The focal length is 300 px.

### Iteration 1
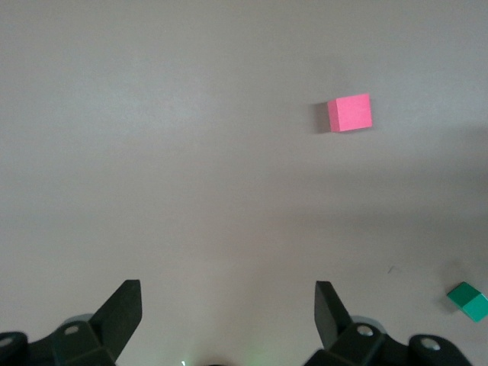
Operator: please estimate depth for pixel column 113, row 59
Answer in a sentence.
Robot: I'd estimate 0.574 m.

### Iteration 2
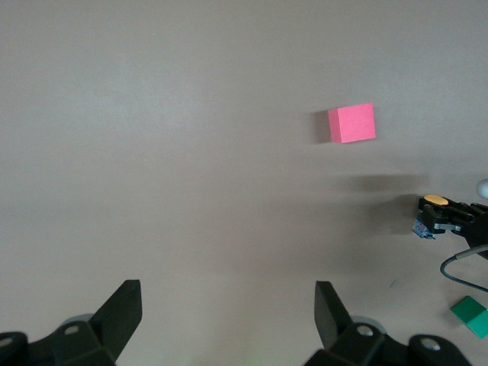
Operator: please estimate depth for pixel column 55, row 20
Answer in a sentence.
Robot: That's 0.519 m.
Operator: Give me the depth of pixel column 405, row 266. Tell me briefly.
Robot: Depth: 0.612 m.
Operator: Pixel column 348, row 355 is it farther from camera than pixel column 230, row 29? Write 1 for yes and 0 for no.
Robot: 0
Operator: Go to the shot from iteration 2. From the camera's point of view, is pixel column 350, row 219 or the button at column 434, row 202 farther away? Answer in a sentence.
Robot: I think pixel column 350, row 219.

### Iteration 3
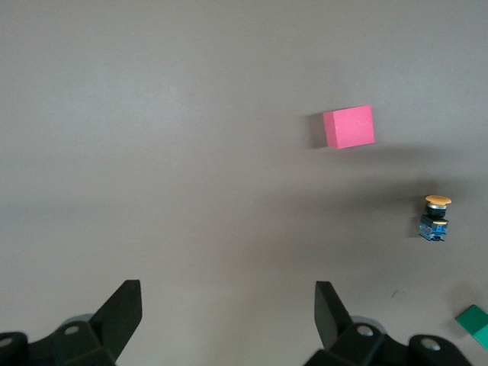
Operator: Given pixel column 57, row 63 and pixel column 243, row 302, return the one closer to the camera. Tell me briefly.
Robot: Pixel column 57, row 63, I think.

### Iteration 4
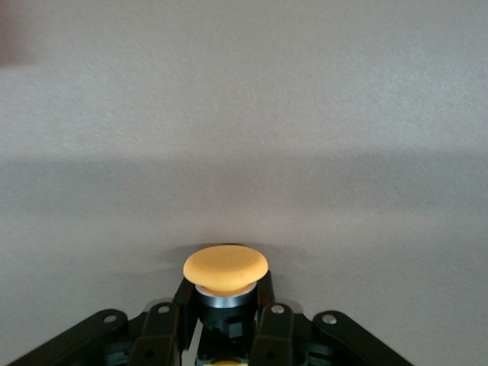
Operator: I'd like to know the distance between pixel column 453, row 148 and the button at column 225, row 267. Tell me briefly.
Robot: Best guess: 0.127 m.
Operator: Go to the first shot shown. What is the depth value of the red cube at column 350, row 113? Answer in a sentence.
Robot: It's about 0.529 m away.
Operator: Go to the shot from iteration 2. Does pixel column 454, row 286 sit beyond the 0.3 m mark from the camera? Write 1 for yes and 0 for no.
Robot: 1
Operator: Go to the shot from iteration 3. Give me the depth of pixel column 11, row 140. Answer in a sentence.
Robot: The camera is 0.517 m from pixel column 11, row 140.
